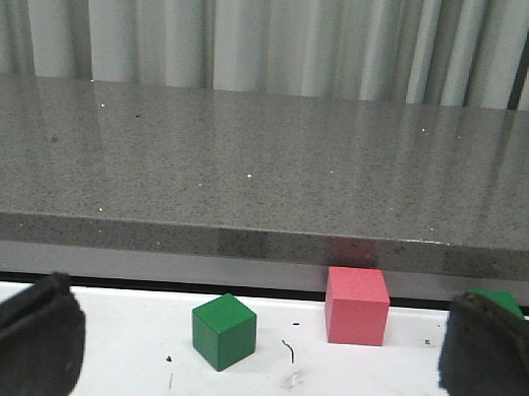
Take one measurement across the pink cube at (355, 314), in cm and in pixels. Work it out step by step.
Physical span ≈ 8.0 cm
Edges: (354, 343), (359, 269)
Apparent span = √((359 - 354)² + (343 - 269)²) = 74 px
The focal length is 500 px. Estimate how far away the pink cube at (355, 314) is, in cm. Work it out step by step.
Distance from the camera = focal length × physical span / apparent span = 500 × 8.0 / 74 = 54.1 cm
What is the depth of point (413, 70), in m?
1.090
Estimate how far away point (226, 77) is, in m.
1.121
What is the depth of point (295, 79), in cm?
112.5
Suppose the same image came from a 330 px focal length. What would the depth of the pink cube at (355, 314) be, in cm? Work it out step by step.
Distance from the camera = focal length × physical span / apparent span = 330 × 8.0 / 74 = 35.7 cm
